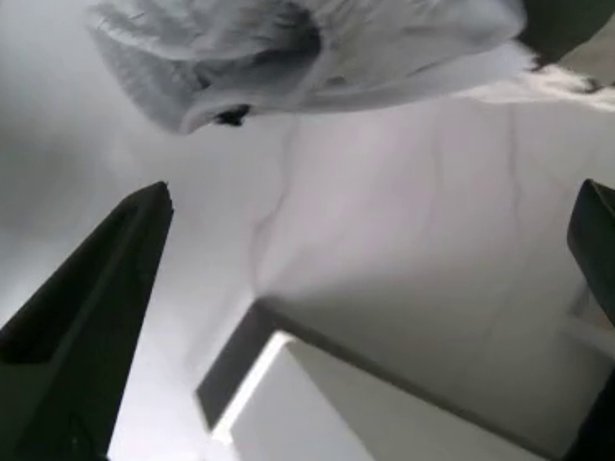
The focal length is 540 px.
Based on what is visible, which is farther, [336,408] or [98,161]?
[98,161]

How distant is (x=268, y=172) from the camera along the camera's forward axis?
693 millimetres

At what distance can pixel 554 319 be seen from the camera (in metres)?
0.992

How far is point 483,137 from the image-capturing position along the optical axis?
81.7 centimetres

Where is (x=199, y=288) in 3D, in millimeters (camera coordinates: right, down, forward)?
(-137, 73, 694)

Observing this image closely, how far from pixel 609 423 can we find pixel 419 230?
0.630 metres

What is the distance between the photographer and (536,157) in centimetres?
86.9

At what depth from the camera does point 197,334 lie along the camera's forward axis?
70.8 centimetres

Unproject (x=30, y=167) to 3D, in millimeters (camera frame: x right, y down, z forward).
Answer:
(-299, -69, 587)

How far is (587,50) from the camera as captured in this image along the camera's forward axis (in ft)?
1.356

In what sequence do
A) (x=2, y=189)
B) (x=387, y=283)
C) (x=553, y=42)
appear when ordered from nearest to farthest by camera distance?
(x=553, y=42)
(x=2, y=189)
(x=387, y=283)

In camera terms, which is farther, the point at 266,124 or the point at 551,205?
the point at 551,205

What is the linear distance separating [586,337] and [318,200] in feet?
1.941

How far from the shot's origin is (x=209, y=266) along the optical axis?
69.3 centimetres

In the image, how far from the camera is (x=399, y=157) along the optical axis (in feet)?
2.513

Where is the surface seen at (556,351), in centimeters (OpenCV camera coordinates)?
(48.5, 23.4, 101.8)

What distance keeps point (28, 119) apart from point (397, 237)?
0.504 m

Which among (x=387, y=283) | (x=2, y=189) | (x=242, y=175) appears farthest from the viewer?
(x=387, y=283)

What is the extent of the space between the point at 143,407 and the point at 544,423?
2.604 feet

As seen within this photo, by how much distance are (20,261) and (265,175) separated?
11.74 inches

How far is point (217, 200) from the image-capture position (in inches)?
26.61

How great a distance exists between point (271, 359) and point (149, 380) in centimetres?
18.4

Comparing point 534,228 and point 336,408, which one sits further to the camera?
point 534,228
